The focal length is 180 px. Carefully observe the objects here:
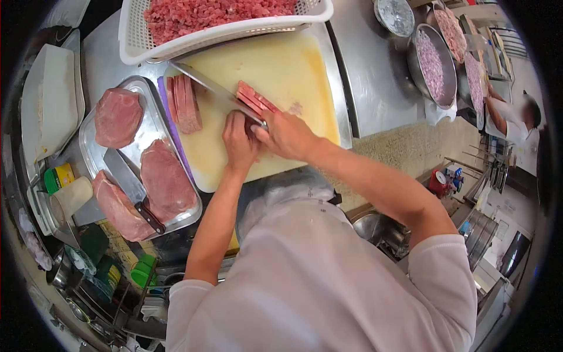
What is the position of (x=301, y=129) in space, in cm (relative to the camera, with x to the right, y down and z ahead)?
(4.7, -7.2, 31.3)

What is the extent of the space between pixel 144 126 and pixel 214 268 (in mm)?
398

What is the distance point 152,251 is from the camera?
4.536ft

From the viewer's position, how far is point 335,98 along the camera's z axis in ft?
1.499

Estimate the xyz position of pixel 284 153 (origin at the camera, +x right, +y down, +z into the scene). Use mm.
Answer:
(16, -30, 313)

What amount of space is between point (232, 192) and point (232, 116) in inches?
6.28

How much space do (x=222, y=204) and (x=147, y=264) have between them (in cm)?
170.0

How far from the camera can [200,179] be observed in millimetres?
424

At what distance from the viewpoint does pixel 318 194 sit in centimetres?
50.6

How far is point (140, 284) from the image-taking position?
3.881 ft

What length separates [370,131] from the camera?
1.566ft

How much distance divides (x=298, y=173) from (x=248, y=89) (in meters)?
0.332

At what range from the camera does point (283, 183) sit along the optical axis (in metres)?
0.547

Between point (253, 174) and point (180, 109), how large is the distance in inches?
9.47

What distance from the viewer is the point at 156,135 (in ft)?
1.310

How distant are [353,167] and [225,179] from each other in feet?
0.855

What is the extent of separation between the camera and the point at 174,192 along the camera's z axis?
1.359 feet

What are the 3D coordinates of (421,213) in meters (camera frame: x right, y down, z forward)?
(0.220, 0.064, 0.199)
